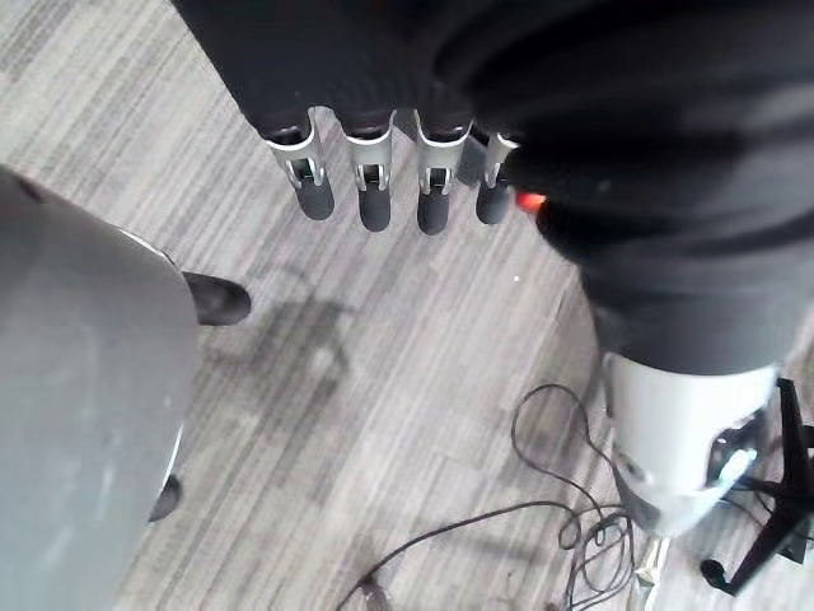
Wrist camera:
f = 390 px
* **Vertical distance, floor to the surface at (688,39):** 591 mm
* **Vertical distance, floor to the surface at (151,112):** 0 mm
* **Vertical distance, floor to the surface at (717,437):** 564 mm
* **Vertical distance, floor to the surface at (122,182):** 0 mm
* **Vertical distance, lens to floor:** 623 mm
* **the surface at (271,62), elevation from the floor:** 541 mm
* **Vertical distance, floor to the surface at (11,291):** 473 mm
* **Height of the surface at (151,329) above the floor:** 436 mm
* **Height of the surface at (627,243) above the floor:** 574 mm
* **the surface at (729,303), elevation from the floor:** 579 mm
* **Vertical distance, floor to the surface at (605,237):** 571 mm
